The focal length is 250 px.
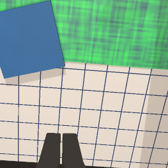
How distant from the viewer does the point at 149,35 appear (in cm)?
29.5

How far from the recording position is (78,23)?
0.932 feet

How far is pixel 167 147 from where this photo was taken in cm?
36.0

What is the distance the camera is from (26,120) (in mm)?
329

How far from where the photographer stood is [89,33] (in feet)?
0.948

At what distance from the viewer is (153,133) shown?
1.144 ft
